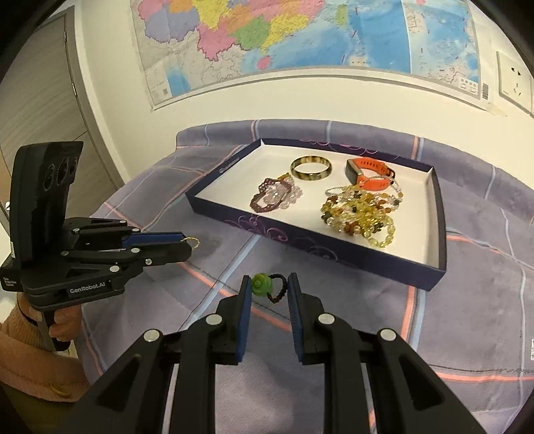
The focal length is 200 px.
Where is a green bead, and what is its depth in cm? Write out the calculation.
Position in the image: (262, 283)
Endpoints: (261, 273), (261, 296)
Span in pixels = 296 - 273 = 23 px
Actual span ≈ 1.5 cm
Depth = focal length × actual span / span in pixels = 200 × 1.5 / 23 = 13.0 cm
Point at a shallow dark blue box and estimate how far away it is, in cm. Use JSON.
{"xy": [423, 276], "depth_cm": 12.6}
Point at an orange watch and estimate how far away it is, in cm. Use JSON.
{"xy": [384, 177], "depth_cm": 21.7}
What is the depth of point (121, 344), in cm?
14.1
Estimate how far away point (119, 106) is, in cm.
68.1
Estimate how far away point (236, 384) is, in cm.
11.5
